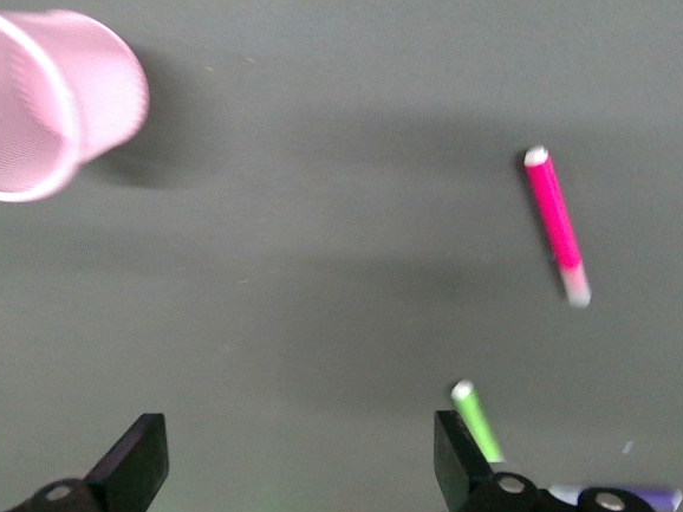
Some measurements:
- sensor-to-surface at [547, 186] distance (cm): 31.9
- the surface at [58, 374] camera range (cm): 40.9
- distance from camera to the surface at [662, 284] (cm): 36.6
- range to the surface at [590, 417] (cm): 43.1
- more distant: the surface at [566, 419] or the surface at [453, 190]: surface at [566, 419]
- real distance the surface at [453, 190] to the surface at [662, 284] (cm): 19.1
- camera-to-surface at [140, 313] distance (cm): 37.9
